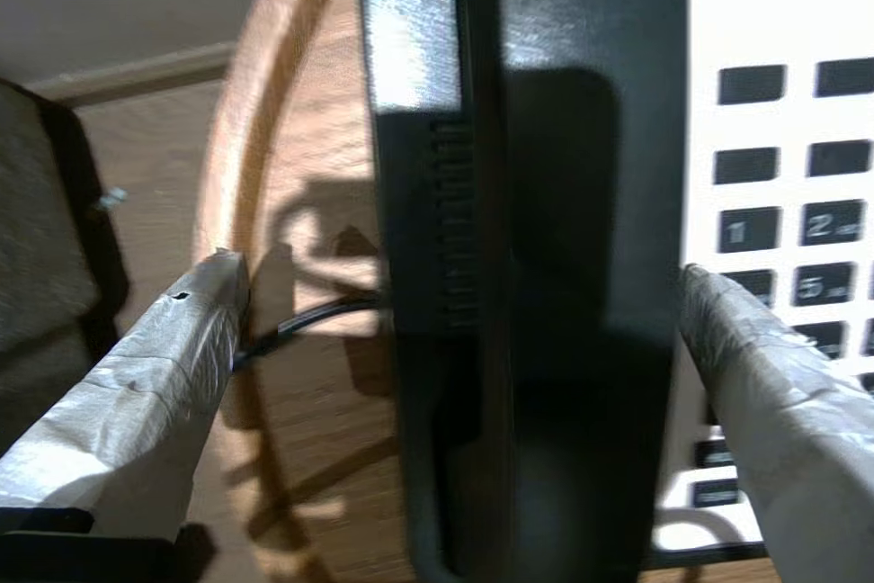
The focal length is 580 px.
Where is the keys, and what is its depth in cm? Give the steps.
Position in the image: (847, 225)
Edge pixels: (802, 225), (861, 220)
Apparent size = sqrt((861 - 802)^2 + (225 - 220)^2) = 59 px
True size: about 1.4 cm
Depth = focal length * true size / apparent size = 580 * 1.4 / 59 = 13.8 cm
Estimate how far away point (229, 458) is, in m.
0.18
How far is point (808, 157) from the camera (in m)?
0.13
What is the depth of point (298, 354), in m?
0.18
